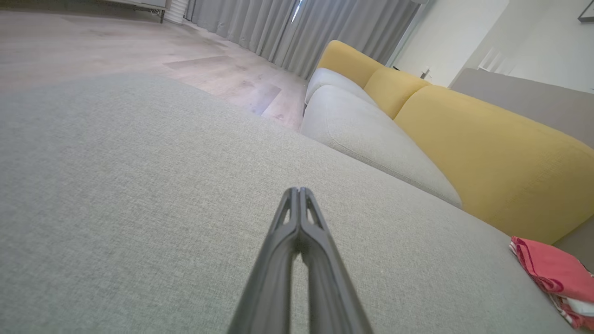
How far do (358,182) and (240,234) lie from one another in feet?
0.769

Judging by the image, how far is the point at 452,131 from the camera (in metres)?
1.026

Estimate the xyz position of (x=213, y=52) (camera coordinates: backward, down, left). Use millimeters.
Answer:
(-2294, -1276, 855)

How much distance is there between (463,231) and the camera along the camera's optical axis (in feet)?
1.332

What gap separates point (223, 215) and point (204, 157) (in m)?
0.085

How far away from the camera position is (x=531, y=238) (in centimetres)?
70.4

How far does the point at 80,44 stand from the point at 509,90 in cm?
236.5

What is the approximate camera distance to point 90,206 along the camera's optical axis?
0.162 metres

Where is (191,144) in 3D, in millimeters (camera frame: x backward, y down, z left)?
(-266, -39, 125)

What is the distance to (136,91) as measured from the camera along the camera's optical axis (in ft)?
1.070

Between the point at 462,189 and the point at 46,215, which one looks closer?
the point at 46,215

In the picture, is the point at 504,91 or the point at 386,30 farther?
the point at 386,30

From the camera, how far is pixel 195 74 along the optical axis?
1.569m

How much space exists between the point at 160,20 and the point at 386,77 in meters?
2.511

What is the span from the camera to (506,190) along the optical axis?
2.264 ft

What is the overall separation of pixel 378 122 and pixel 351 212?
0.834 m

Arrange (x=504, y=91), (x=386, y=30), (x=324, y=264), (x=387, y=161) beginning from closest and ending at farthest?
(x=324, y=264) → (x=387, y=161) → (x=504, y=91) → (x=386, y=30)

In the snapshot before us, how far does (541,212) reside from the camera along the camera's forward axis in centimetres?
65.8

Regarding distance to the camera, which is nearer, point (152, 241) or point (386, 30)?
point (152, 241)

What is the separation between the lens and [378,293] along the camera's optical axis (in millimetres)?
213

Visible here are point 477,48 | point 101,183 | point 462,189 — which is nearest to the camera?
point 101,183

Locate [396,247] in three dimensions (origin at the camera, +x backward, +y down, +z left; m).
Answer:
(-0.275, 0.086, -0.122)

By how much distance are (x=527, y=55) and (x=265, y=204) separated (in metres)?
2.145
